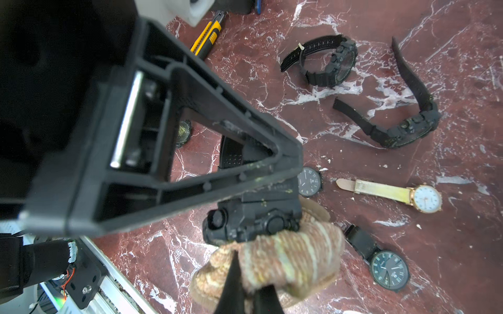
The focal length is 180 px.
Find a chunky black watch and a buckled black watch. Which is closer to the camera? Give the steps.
Chunky black watch: at (332, 76), depth ≈ 24.9 cm
Buckled black watch: at (414, 128), depth ≈ 19.4 cm
Comparison: 19.4 < 24.9
Closer to the camera: buckled black watch
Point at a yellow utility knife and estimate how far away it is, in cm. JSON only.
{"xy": [201, 47], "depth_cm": 34.9}
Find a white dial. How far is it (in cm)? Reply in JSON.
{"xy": [427, 197], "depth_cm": 21.2}
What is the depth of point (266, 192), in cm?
8.3
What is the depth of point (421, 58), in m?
0.253
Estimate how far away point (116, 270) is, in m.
0.322
